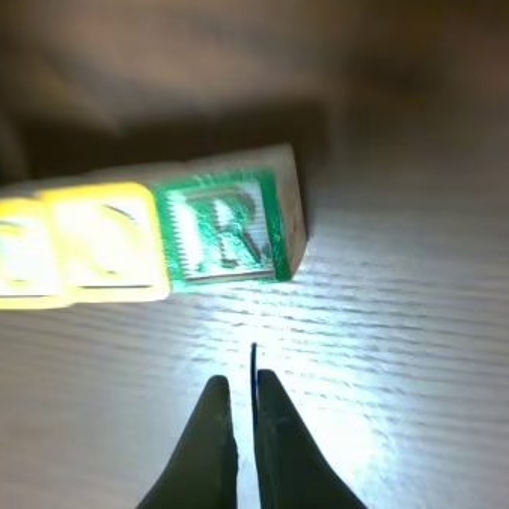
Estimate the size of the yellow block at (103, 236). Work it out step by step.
Actual size ~ 3.2 cm
Edges: (95, 186), (115, 300)
Size in pixels = sqrt((115 - 95)**2 + (300 - 186)**2) = 116 px
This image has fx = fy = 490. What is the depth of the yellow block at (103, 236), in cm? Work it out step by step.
Distance from the camera = focal length * actual size / size in pixels = 490 * 3.2 / 116 = 13.5 cm
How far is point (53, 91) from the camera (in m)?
0.160
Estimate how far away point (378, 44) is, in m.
0.131
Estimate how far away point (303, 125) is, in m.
0.142
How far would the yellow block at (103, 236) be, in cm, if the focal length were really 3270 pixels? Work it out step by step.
Distance from the camera = focal length * actual size / size in pixels = 3270 * 3.2 / 116 = 90.2 cm
